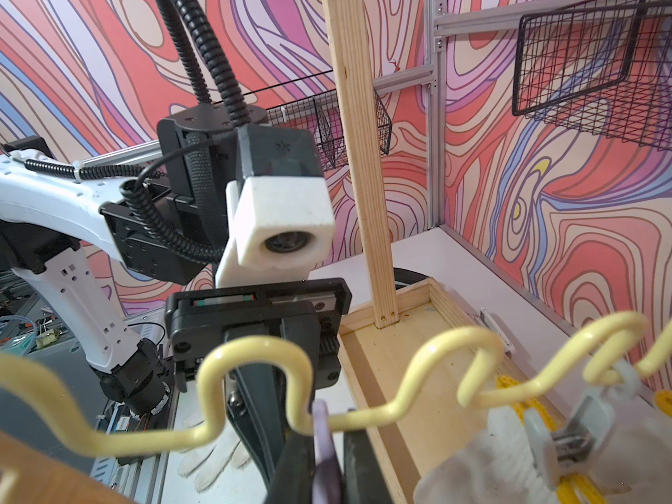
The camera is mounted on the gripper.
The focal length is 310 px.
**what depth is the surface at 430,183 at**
87.5 centimetres

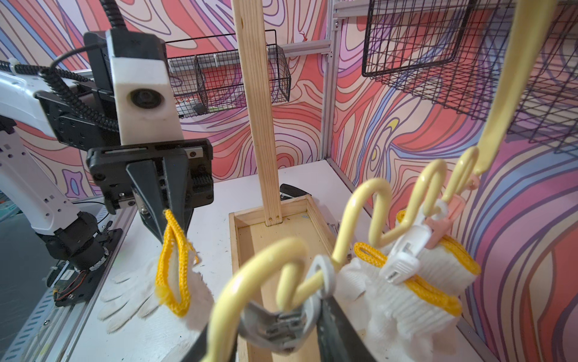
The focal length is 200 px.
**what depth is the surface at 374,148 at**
57.9 centimetres

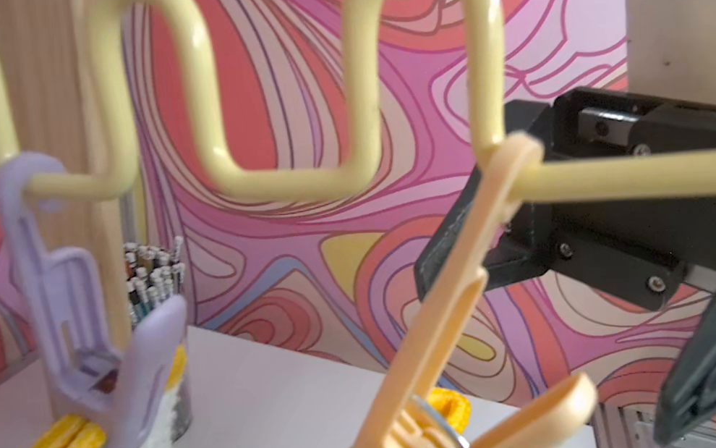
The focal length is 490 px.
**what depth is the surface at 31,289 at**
14.7 centimetres

